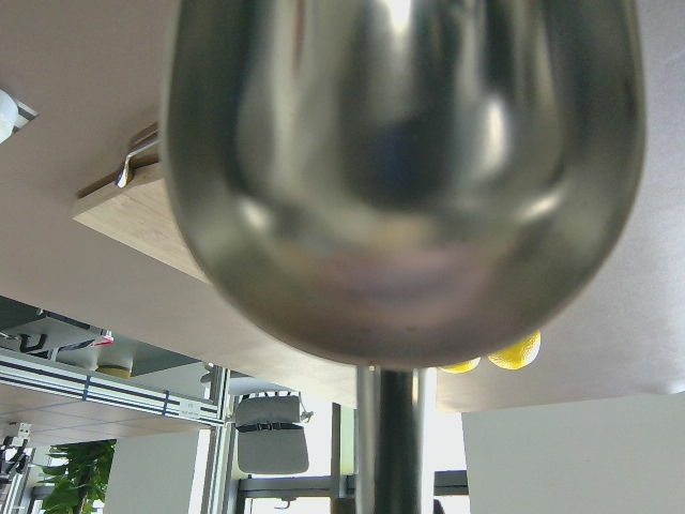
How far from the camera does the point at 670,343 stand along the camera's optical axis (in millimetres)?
692

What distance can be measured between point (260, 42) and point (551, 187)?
6.8cm

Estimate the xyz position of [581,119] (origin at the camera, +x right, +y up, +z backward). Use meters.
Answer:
(0.057, 0.033, -0.119)

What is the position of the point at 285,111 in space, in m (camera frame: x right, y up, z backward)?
(-0.011, 0.028, -0.095)

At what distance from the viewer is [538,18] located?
0.356 ft

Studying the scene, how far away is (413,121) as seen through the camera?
9.7cm

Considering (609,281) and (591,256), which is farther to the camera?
(609,281)

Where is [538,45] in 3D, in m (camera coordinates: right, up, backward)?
(0.042, 0.046, -0.107)

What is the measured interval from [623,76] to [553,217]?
0.07 m

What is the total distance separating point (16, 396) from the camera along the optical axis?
1.13 meters

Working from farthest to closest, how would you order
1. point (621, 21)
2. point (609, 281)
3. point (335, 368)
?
1. point (335, 368)
2. point (609, 281)
3. point (621, 21)

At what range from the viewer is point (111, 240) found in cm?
44.9

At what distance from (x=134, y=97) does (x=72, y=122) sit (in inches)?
2.06

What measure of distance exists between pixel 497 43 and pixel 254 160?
58 millimetres

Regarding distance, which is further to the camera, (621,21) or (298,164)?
(621,21)

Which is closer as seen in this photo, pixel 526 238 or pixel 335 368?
pixel 526 238

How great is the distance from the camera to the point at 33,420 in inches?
55.12

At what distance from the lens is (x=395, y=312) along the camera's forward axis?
8.9 cm

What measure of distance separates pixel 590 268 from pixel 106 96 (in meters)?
0.28

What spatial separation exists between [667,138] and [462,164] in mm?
302

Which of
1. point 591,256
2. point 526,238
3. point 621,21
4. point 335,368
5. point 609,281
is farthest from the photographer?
point 335,368

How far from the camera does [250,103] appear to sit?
0.318 feet

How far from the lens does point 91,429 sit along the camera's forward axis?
1.54m
